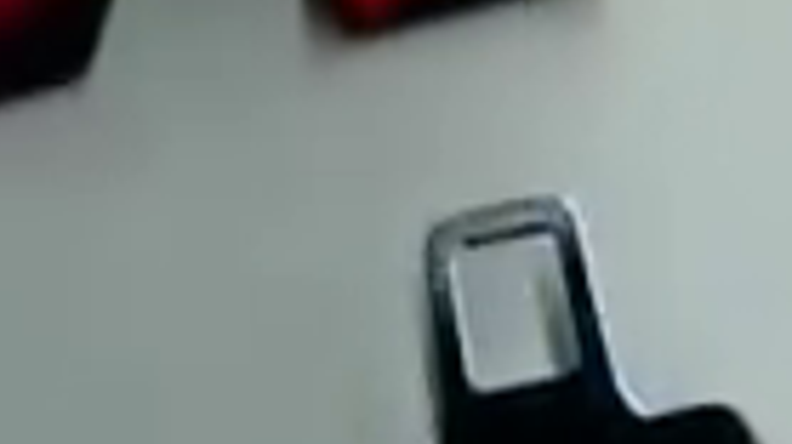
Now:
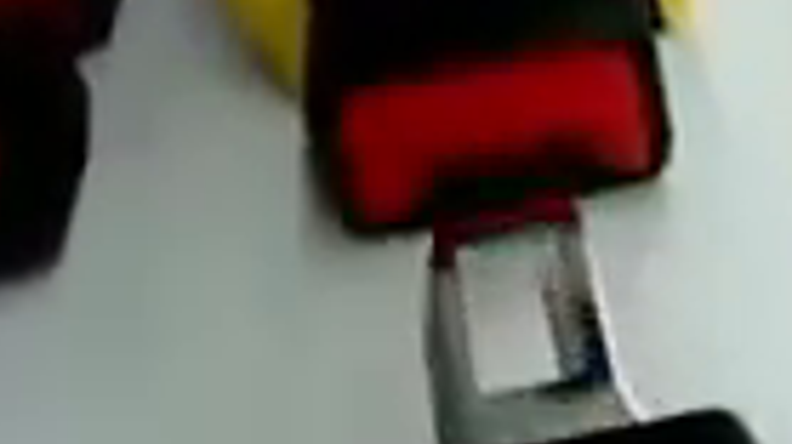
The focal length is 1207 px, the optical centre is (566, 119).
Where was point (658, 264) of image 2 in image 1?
[595, 38]
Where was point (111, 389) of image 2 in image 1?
[135, 162]
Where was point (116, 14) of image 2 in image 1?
out of view
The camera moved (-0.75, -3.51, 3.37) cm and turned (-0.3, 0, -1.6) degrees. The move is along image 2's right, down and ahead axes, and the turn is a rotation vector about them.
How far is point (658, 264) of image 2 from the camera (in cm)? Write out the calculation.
Same point in image 1: (595, 38)
Lens distortion: small
Corrected for the turn = (595, 38) rotated by (0.3, 0, 1.6) degrees = (597, 32)
Shift in y = 32 − 264 = -232 px
Pixels from centre = 32 − 119 = -87 px
Depth = (focal length × move down − pixels from centre × move ahead) ÷ shift = (1207 × (-3.51) − (-87) × 3.37) ÷ (-232) = (-4236.57 − (-293.19)) ÷ (-232) = -3943.38 ÷ (-232) = 17.0 cm
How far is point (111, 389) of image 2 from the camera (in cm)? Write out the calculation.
Same point in image 1: (135, 162)
Lens distortion: too large to triangulate
Depth by eye ≈ 16.4 cm
